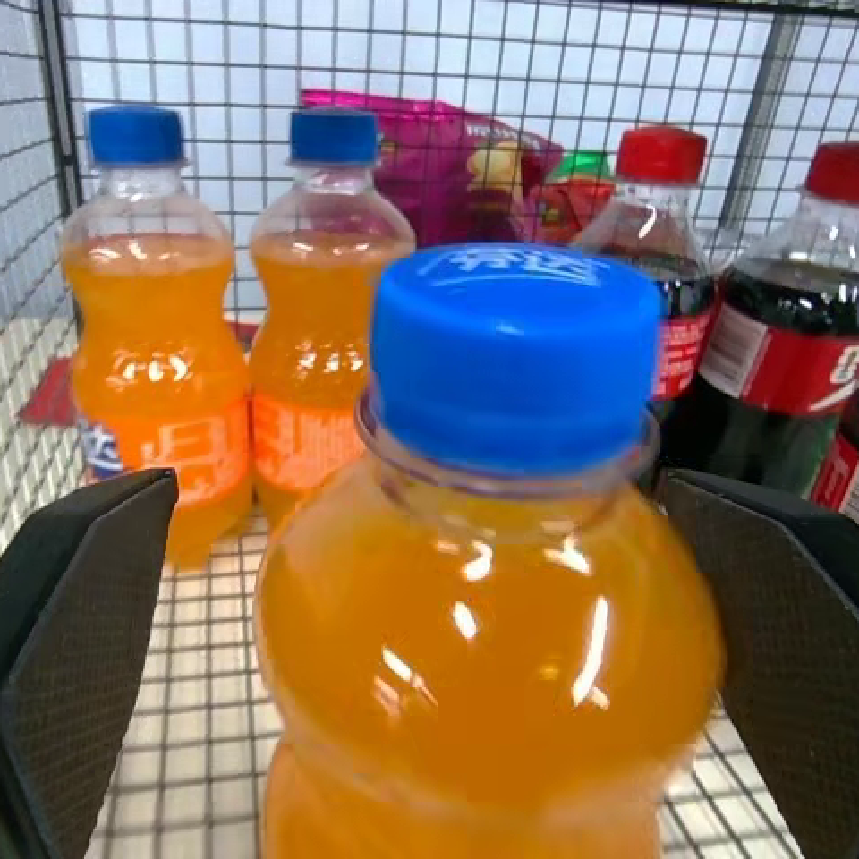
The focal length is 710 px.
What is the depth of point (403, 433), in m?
0.072
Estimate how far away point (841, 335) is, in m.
0.243
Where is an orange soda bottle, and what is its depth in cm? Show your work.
Pixel: (147, 251)
Edge pixels: (80, 342), (228, 329)
Apparent size = sqrt((228 - 80)^2 + (342 - 329)^2) = 149 px
Actual size: about 5.1 cm
Distance from the camera = focal length * actual size / apparent size = 710 * 5.1 / 149 = 24.3 cm
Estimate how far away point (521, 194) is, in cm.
37.6
